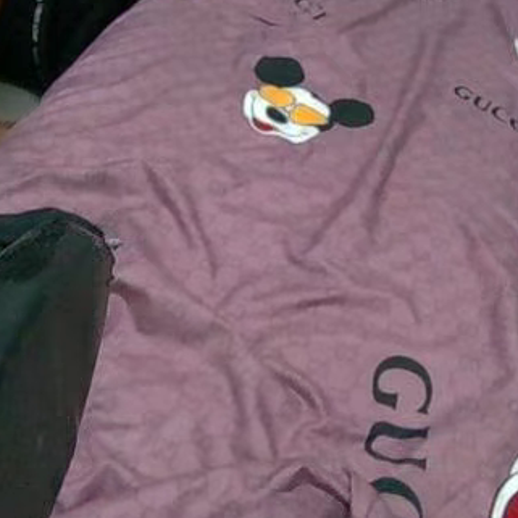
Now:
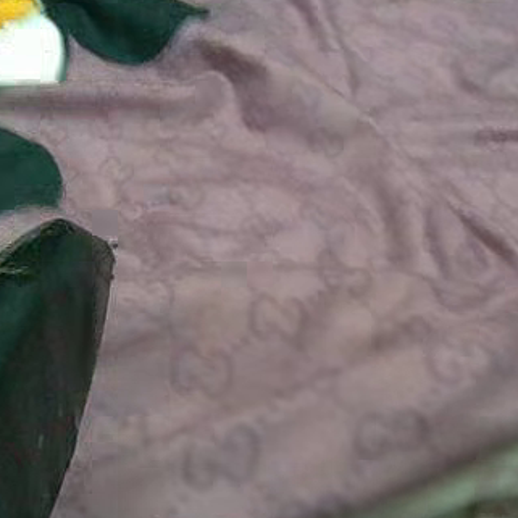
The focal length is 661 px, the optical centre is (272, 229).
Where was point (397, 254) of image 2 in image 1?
[241, 420]
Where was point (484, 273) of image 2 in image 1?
[296, 421]
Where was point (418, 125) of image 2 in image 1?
[258, 302]
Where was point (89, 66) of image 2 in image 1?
hidden
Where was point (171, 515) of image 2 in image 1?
out of view
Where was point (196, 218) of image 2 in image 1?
[112, 422]
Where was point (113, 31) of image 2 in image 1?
hidden
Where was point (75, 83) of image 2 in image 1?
hidden
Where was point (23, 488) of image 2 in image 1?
on the gripper
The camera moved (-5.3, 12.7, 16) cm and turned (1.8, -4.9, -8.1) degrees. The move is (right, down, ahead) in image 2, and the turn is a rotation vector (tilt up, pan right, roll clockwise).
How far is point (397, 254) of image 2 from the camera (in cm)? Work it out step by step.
In image 1: (241, 420)
Lens distortion: small
Without the rotation = (241, 420) rotated by (-1.8, 4.9, 8.1) degrees = (269, 440)
Disparity in y = 440 - 254 = 186 px
Pixels from centre = 440 - 229 = 211 px
Depth = (focal length × move down - pixels from centre × move ahead) / disparity = (661 × 12.7 - 211 × 16) / 186 = (8394.7 - 3376) / 186 = 5018.7 / 186 = 27.0 cm
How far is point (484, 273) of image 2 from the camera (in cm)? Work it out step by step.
In image 1: (296, 421)
Lens distortion: small
Without the rotation = (296, 421) rotated by (-1.8, 4.9, 8.1) degrees = (324, 450)
Disparity in y = 450 - 273 = 177 px
Pixels from centre = 450 - 229 = 221 px
Depth = (focal length × move down - pixels from centre × move ahead) / disparity = (661 × 12.7 - 221 × 16) / 177 = (8394.7 - 3536) / 177 = 4858.7 / 177 = 27.5 cm
